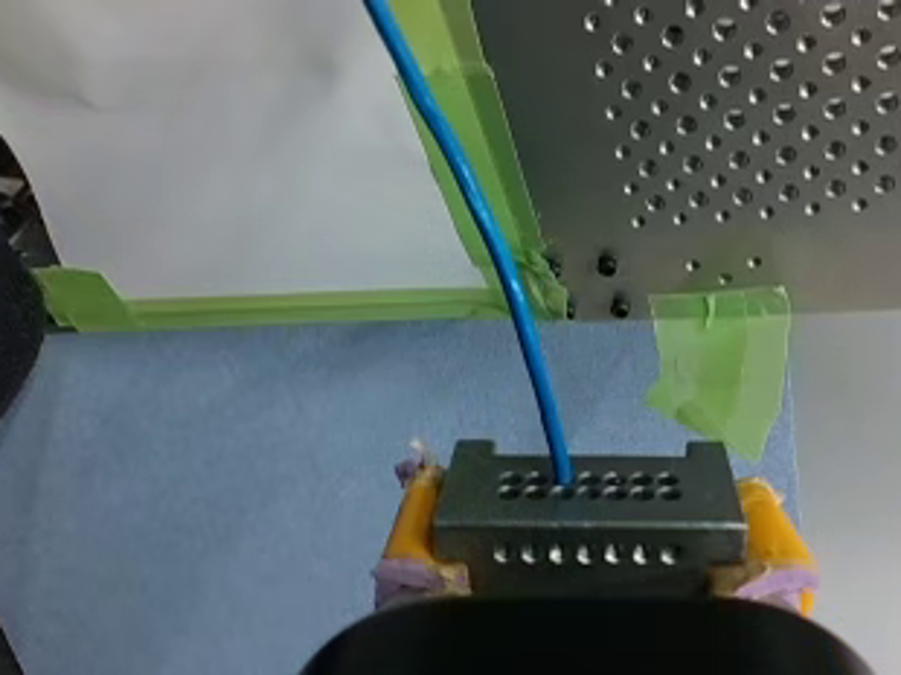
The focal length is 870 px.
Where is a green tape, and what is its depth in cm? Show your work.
Pixel: (722, 330)
Edges: (661, 370), (783, 374)
Size in the image = sqrt((783 - 661)^2 + (374 - 370)^2) = 122 px
Physical size: about 6.7 cm
Depth = focal length * physical size / size in the image = 870 * 6.7 / 122 = 47.8 cm
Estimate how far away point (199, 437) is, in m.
0.649
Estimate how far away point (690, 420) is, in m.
0.446
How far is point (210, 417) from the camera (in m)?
0.642
